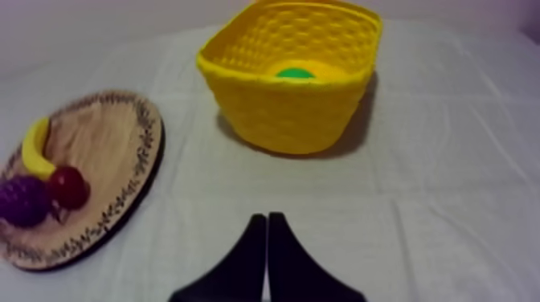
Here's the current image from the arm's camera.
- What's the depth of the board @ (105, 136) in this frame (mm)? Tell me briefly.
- 381 millimeters.
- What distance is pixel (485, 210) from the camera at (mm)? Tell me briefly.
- The depth is 273 millimeters.
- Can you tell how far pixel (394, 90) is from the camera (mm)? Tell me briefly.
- 412 millimeters from the camera.
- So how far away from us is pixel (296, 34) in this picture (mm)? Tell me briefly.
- It's about 436 millimeters away.
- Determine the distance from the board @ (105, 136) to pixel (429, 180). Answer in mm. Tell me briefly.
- They're about 408 millimeters apart.
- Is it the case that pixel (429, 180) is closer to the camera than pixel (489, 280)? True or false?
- False.
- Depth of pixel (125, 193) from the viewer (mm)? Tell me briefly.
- Approximately 305 millimeters.
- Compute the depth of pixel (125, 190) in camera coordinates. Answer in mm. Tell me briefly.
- About 309 millimeters from the camera.
